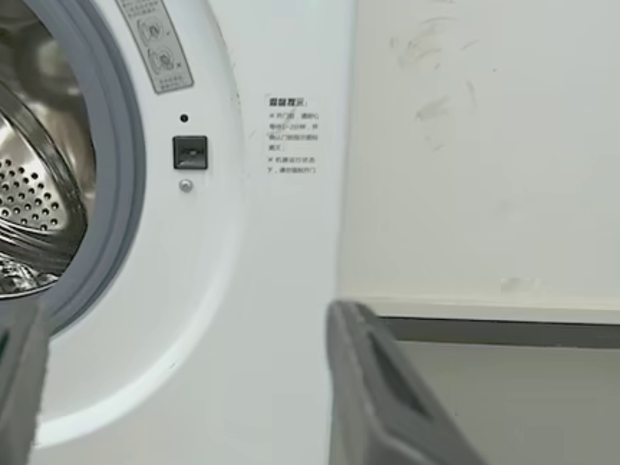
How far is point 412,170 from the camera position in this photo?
1.084 m

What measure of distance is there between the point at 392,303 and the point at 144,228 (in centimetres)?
72.0

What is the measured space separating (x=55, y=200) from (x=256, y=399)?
49.1 centimetres

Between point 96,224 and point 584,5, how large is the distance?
776 mm

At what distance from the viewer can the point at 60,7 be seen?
0.422m

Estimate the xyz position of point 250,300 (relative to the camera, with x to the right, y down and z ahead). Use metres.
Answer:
(-0.042, 0.046, 0.478)

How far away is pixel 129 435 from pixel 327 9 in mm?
337

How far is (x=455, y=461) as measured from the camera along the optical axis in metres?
0.084

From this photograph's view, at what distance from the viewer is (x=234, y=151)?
1.479 feet

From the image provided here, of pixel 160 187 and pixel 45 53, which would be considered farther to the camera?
pixel 45 53

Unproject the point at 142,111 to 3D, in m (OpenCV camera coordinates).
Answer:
(-0.108, -0.078, 0.449)

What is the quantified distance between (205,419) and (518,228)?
0.722 m

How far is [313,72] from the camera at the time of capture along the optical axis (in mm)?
421

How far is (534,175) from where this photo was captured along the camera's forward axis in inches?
42.84

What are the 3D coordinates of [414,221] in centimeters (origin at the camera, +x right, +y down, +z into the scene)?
(14.9, -1.5, 111.3)

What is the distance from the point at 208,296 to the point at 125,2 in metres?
0.199

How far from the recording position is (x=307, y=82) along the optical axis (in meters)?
0.423

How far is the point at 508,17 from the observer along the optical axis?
1007 millimetres

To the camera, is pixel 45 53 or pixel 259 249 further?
pixel 45 53

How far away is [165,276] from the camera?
49.3 cm
